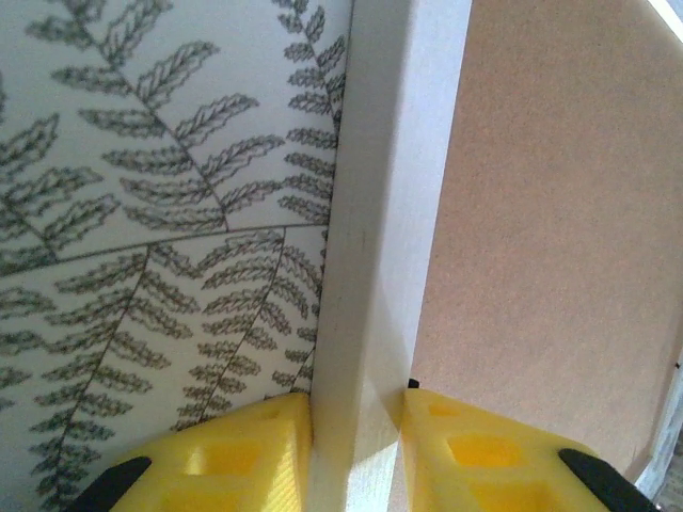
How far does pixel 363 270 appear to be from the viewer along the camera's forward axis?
8.0 centimetres

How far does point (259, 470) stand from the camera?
61 millimetres

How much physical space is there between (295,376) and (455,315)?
0.188ft

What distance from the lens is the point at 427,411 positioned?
7.8cm

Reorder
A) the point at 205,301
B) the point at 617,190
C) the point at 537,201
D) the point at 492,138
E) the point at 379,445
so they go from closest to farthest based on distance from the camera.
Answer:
the point at 205,301 < the point at 379,445 < the point at 492,138 < the point at 537,201 < the point at 617,190

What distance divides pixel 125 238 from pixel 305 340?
0.139 ft

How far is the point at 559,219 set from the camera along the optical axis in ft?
0.51

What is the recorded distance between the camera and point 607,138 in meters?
0.17

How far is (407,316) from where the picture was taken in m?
0.09

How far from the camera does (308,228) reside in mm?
82

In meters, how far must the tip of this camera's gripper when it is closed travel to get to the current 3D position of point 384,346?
0.02

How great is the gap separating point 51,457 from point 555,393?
0.21m

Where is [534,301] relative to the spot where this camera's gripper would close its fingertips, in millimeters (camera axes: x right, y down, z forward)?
(71, -17, 66)

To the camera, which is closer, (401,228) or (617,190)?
(401,228)

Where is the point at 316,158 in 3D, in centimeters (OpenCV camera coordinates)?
(-0.6, -1.9, 8.0)

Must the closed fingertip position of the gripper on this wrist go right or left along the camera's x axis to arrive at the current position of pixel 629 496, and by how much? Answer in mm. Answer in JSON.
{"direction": "right", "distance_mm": 35}

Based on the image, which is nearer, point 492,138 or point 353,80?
point 353,80

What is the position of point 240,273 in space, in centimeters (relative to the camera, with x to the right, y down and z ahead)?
(-1.9, 0.3, 7.5)

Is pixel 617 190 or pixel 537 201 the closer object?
pixel 537 201

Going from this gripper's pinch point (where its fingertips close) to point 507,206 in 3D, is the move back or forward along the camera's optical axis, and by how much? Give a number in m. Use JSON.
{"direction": "forward", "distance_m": 0.036}

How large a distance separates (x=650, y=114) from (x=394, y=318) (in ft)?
0.60

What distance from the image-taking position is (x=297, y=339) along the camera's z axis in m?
0.09

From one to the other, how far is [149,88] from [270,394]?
61 millimetres

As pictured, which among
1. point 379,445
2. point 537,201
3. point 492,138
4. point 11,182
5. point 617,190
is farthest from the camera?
point 617,190

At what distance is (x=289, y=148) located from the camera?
0.07 meters

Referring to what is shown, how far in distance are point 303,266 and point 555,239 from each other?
4.59 inches

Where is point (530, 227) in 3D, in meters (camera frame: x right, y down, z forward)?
(0.064, -0.010, 0.143)
